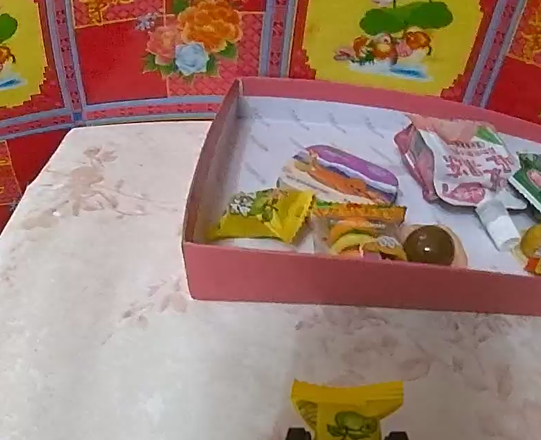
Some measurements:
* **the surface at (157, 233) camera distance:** 212 millimetres
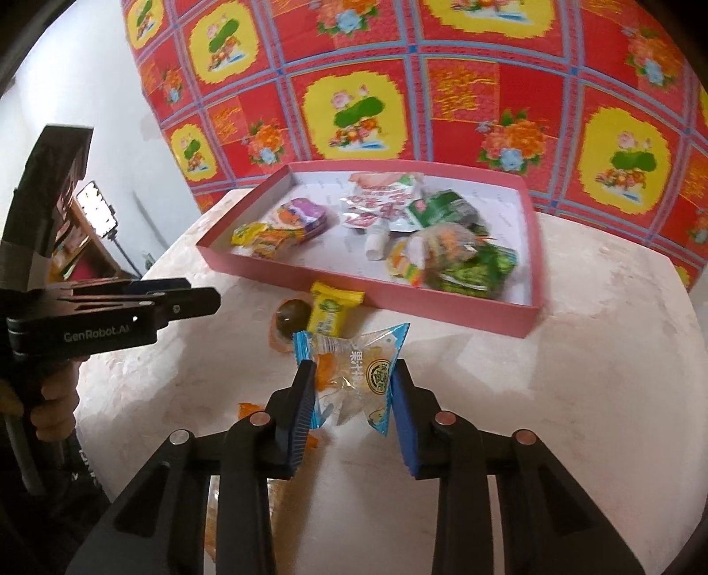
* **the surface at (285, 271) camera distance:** 188 millimetres
